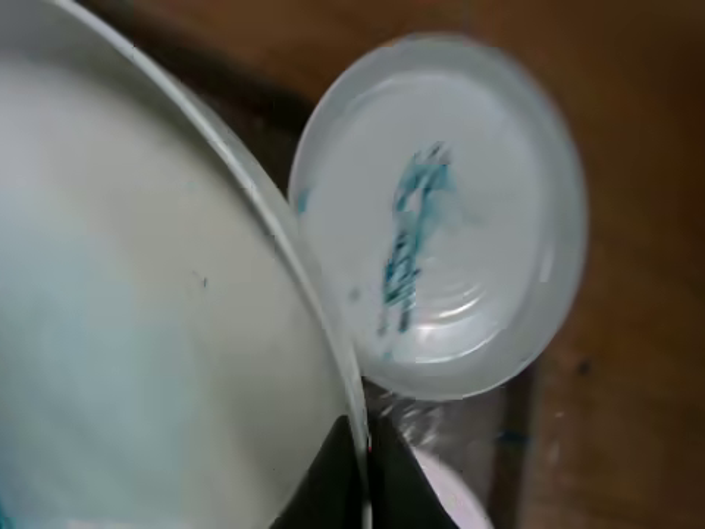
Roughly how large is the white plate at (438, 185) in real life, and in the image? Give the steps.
Physical size ≈ 18.7 cm
Edges: (379, 49), (516, 372)
Size in the image = √((516 − 379)² + (372 − 49)²) = 351 px
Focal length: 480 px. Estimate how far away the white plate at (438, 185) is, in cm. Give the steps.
Distance = focal length × physical size / size in the image = 480 × 18.7 / 351 = 25.6 cm
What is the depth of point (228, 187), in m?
0.103
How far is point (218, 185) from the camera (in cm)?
10.4
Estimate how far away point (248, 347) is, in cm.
11.0
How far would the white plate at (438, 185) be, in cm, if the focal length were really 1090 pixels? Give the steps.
Distance = focal length × physical size / size in the image = 1090 × 18.7 / 351 = 58.1 cm
